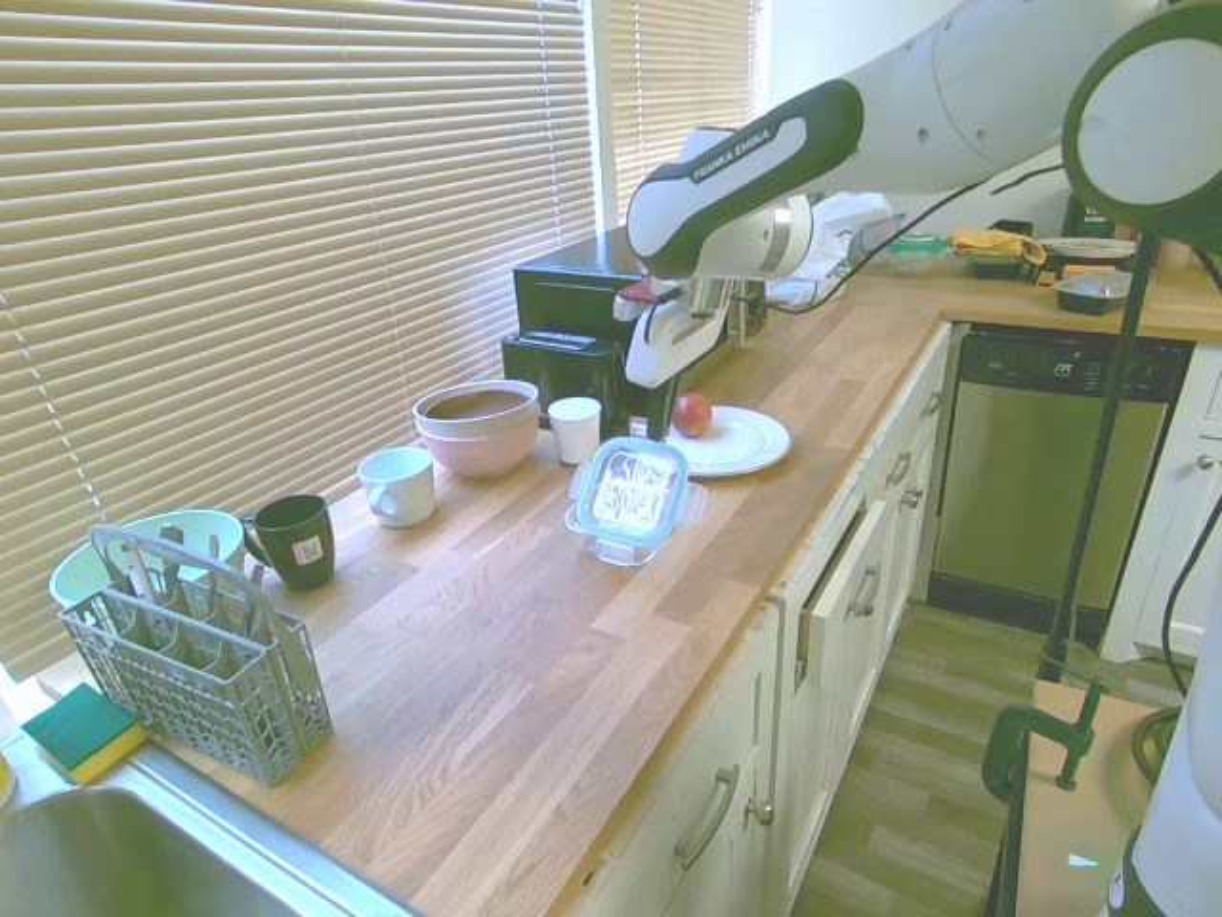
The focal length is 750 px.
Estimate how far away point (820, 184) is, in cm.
53.3
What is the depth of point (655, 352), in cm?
75.8
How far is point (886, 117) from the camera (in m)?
0.49
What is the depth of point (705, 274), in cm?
67.1
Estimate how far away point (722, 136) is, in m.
0.71
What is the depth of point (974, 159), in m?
0.48
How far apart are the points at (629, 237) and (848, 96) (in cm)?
22.9
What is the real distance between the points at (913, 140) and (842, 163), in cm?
4.6
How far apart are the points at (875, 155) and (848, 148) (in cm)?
1.8
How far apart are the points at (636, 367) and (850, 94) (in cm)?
34.0
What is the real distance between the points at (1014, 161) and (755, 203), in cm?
17.2
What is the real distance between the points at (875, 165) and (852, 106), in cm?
4.1
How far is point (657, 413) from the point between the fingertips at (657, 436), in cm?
3.8
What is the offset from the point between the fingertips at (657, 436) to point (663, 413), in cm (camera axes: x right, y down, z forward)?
0.5, -2.6, -3.2
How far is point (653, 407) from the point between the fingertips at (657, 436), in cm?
4.4
